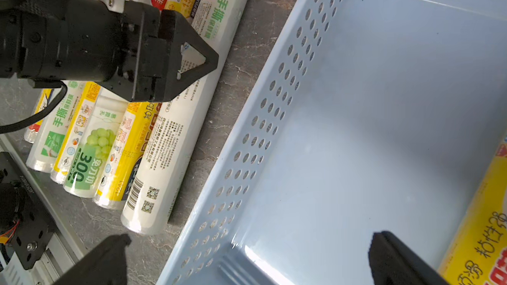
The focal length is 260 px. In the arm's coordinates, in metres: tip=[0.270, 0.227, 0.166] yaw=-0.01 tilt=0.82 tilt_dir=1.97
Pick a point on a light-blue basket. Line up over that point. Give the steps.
Light-blue basket: at (373, 120)
Spot straight below the gripper: (314, 214)
Offset right in the image ≈ 0.056 m
Offset up in the image ≈ 0.077 m
Image right, in the arm's axes = (cos(yaw), sin(yaw)) = (cos(-0.01), sin(-0.01)) = (1.000, -0.010)
Image up, in the arm's axes = (-sin(yaw), cos(yaw)) = (0.010, 1.000)
Move = offset right × image right + offset up × image up = 0.056 × (1.000, -0.010) + 0.077 × (0.010, 1.000) = (0.057, 0.076) m
Target = tip + move = (0.270, 0.227) + (0.057, 0.076) = (0.327, 0.303) m
Distance to move = √(0.057² + 0.076²) = 0.095 m
Lined up already (within 0.02 m)? 0.095 ≥ 0.02, so no
